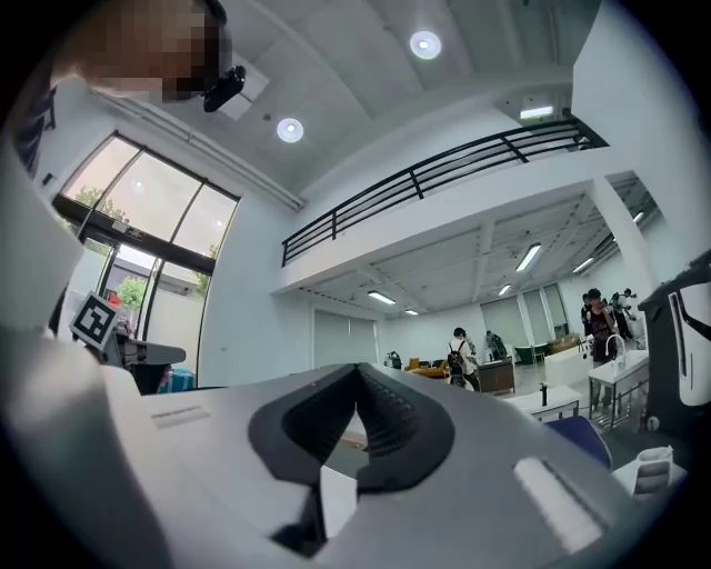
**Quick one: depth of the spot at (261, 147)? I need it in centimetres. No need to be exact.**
About 307 centimetres from the camera.

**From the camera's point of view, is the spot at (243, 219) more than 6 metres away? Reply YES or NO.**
NO

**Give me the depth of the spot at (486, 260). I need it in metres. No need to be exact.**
2.43 metres from the camera.

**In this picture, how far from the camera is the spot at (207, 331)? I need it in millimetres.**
The spot at (207, 331) sits about 2049 millimetres away.

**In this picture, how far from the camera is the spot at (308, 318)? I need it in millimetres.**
Close to 3802 millimetres.

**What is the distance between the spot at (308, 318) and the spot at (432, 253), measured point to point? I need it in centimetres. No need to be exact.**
Looks like 299 centimetres.

